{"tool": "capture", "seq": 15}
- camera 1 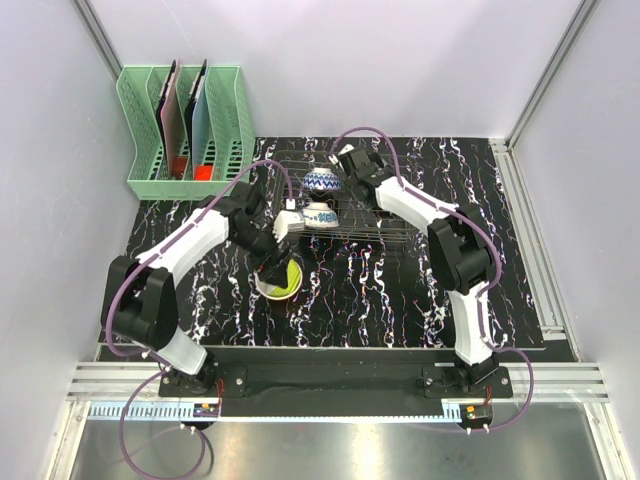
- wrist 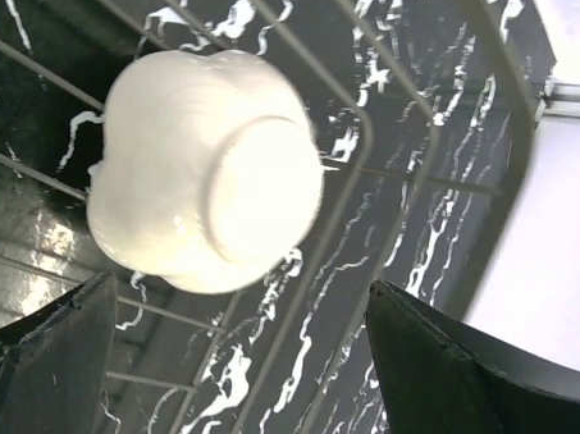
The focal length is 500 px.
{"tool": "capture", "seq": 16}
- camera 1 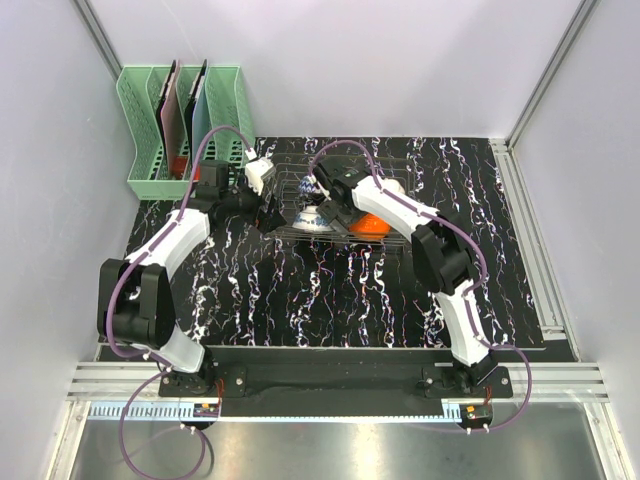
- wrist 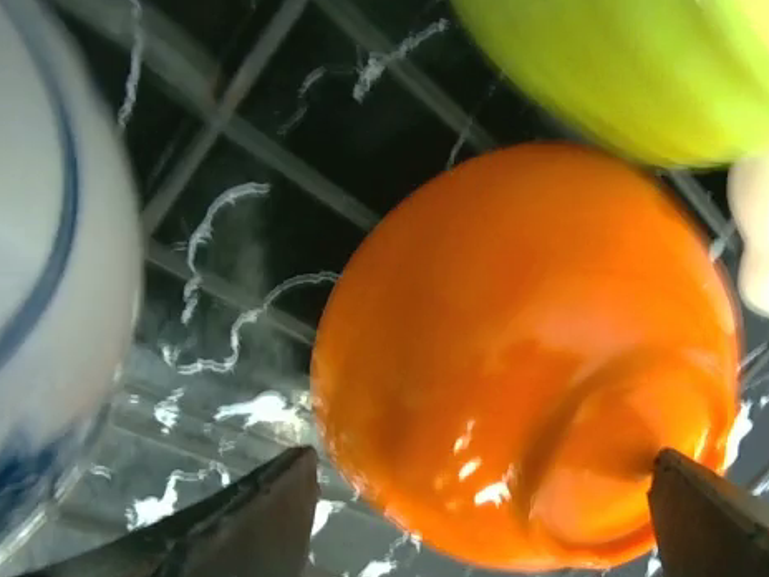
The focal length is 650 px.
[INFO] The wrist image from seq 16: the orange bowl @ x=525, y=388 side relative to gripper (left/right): right
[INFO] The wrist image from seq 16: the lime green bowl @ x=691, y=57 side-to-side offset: 36 mm to the right
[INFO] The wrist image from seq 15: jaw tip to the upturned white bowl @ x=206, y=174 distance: 37 mm
